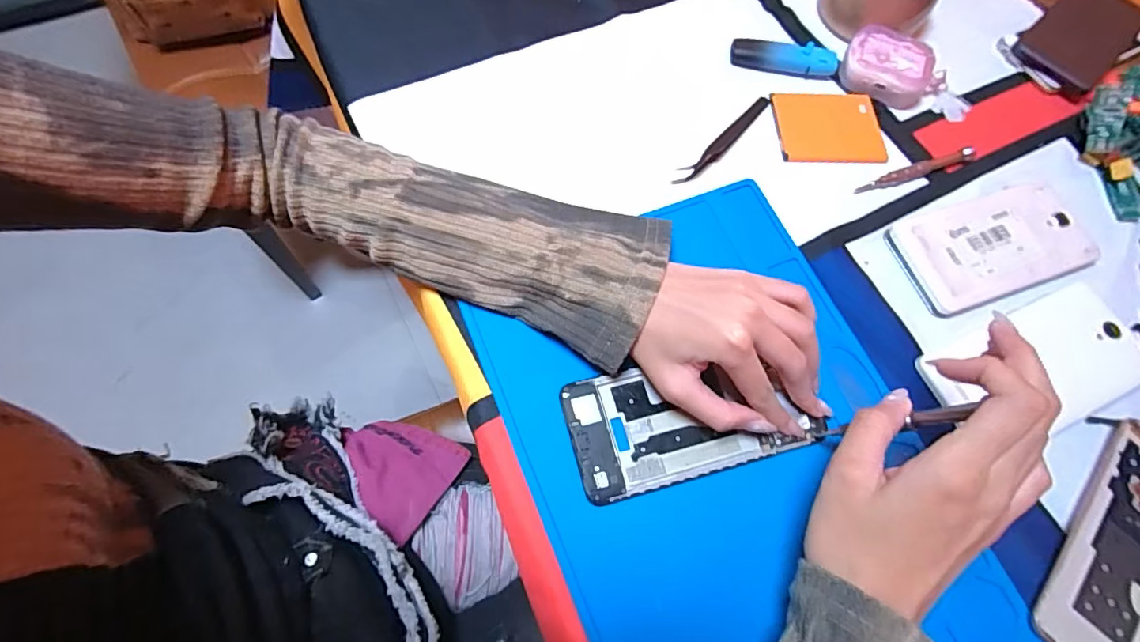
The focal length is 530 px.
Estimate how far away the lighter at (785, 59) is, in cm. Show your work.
Opposite edges: (729, 54), (839, 64)
Actual size across the line of sight ~ 8.8 cm
Size in the image = sqrt((839 - 729)**2 + (64 - 54)**2) = 110 px
Depth = focal length * actual size / size in the image = 530 * 8.8 / 110 = 42.4 cm
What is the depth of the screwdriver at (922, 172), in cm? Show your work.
Opposite edges: (854, 191), (975, 151)
Actual size across the line of sight ~ 9.6 cm
Size in the image = sqrt((975 - 854)**2 + (191 - 151)**2) = 127 px
Depth = focal length * actual size / size in the image = 530 * 9.6 / 127 = 40.1 cm
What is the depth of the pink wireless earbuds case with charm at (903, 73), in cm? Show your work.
Opposite edges: (842, 56), (969, 110)
Actual size across the line of sight ~ 10.9 cm
Size in the image = sqrt((969 - 842)**2 + (110 - 56)**2) = 138 px
Depth = focal length * actual size / size in the image = 530 * 10.9 / 138 = 41.9 cm
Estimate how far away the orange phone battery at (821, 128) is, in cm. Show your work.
Opposite edges: (776, 129), (881, 130)
Actual size across the line of sight ~ 8.2 cm
Size in the image = sqrt((881 - 776)**2 + (130 - 129)**2) = 105 px
Depth = focal length * actual size / size in the image = 530 * 8.2 / 105 = 41.4 cm
